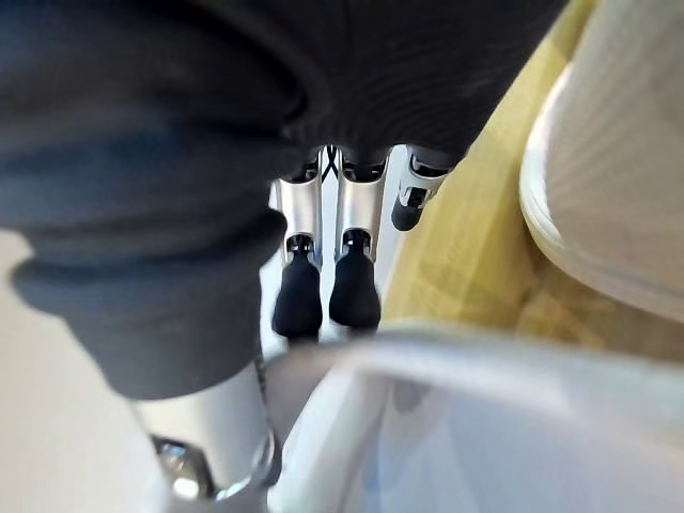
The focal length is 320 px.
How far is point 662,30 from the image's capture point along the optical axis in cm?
6.3

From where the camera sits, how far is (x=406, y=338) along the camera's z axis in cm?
14.2

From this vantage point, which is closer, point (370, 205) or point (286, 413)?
point (286, 413)

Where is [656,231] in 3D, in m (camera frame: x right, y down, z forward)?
(0.090, -0.011, 0.088)

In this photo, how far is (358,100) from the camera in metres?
0.063

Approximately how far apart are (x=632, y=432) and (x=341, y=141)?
19.3 centimetres

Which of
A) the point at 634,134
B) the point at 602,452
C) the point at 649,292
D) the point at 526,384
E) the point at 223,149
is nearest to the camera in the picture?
the point at 223,149

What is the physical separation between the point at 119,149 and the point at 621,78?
4.14 inches

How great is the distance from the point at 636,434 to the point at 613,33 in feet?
0.576

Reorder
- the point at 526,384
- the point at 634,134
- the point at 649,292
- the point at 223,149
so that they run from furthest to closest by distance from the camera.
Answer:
the point at 526,384, the point at 649,292, the point at 634,134, the point at 223,149

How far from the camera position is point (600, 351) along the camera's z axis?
0.515 ft

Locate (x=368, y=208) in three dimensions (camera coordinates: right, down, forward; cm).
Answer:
(1.5, -2.5, 13.4)

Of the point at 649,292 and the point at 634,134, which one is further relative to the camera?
the point at 649,292

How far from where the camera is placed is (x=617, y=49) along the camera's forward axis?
2.89 inches

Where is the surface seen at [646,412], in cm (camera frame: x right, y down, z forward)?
(13.9, 6.3, 14.2)

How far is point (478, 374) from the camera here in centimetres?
14.0

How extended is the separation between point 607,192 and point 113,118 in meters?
0.120

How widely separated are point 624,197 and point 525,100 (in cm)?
10.1

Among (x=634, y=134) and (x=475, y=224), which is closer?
(x=634, y=134)

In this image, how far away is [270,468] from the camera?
73 mm

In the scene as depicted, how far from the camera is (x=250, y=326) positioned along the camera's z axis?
6.3cm

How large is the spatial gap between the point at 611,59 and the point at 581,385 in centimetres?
12.0

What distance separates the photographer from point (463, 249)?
0.585 ft
